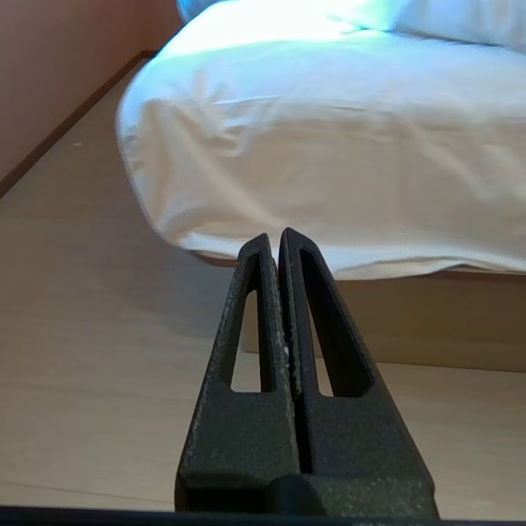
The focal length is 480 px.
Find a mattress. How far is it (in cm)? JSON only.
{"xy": [442, 154], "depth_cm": 63.2}
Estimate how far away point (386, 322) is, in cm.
89.2
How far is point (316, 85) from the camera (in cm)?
64.7
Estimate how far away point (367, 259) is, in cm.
71.2
